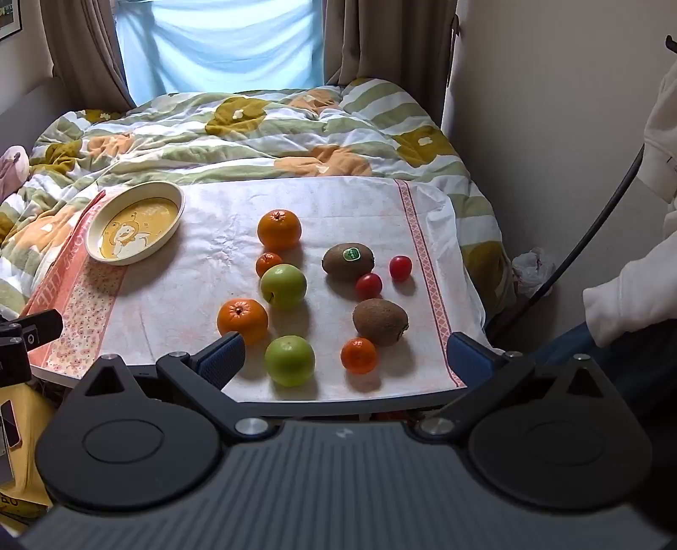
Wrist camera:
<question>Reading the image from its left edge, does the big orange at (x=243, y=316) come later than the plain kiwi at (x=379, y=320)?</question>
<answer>No.</answer>
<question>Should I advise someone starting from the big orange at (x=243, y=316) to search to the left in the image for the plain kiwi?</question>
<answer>No.</answer>
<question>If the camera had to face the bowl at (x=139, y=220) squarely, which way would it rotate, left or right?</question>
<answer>Left.</answer>
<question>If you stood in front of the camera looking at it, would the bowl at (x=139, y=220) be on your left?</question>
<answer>No.</answer>
